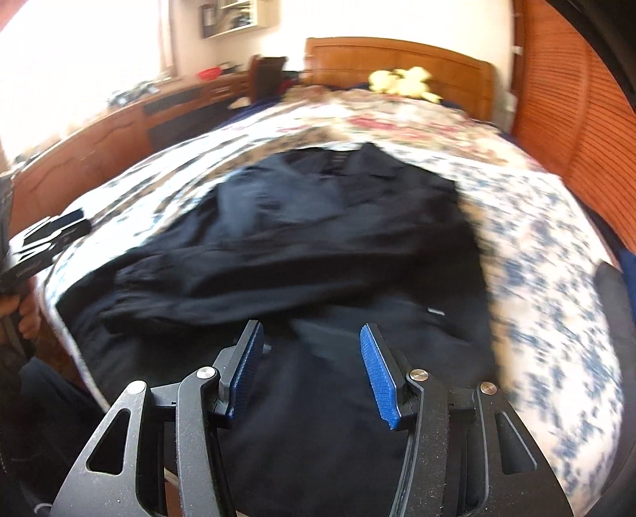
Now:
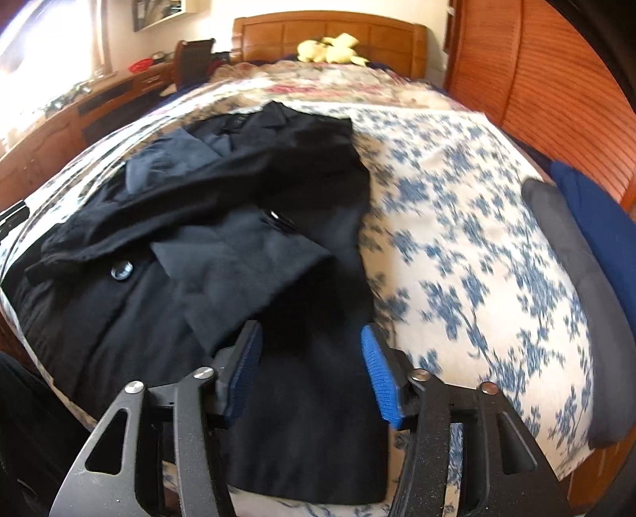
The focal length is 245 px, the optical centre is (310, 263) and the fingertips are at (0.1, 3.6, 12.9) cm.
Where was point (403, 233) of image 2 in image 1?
[511, 322]
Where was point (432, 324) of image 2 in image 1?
[531, 410]
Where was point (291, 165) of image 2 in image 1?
[428, 243]
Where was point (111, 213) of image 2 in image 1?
[227, 268]
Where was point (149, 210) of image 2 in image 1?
[280, 273]
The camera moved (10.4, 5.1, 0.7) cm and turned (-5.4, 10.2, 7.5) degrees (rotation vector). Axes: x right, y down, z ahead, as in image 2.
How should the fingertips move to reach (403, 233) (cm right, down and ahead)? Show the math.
Match in image 1: (511, 322)
Lens distortion: too large to triangulate
Depth ~ 24.8 cm
Right of the camera ~ 9.9 cm
Down from the camera ~ -3.2 cm
From the fingertips = (right, down, depth) - fingertips = (9.9, -3.2, 24.8) - (0.1, 3.6, 12.9) = (9.8, -6.8, 11.9) cm
If I closed now, would that point be between the fingertips? no
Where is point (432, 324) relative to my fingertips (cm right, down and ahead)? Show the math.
Match in image 1: (531, 410)
Lens distortion: too large to triangulate
Depth ~ 16.3 cm
Right of the camera ~ 9.1 cm
Down from the camera ~ 4.6 cm
From the fingertips = (right, down, depth) - fingertips = (9.1, 4.6, 16.3) - (0.1, 3.6, 12.9) = (9.0, 1.0, 3.4) cm
If I closed now, would that point be between the fingertips? no
